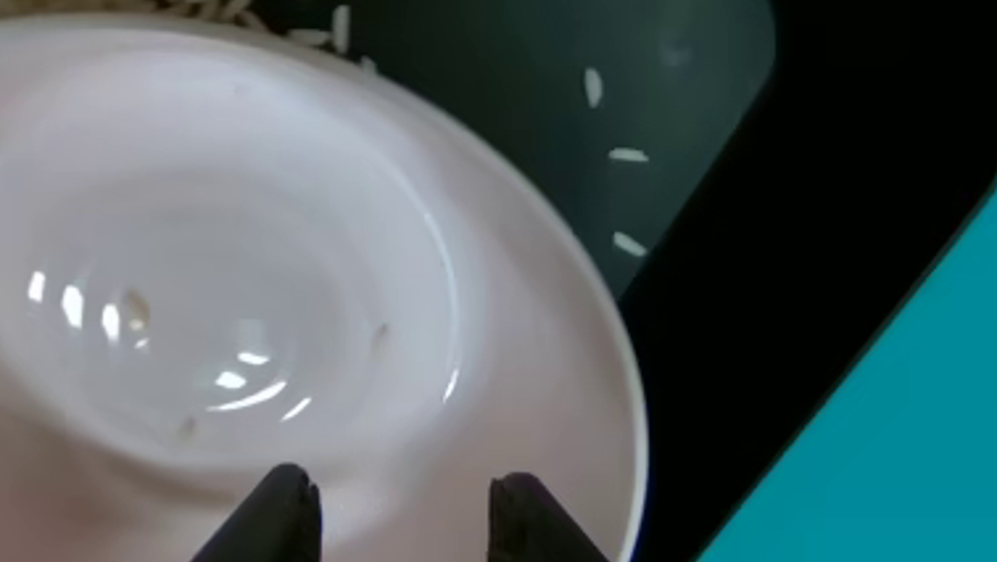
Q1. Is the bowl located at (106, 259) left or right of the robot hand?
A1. Left.

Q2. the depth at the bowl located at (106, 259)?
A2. Roughly 14.1 cm.

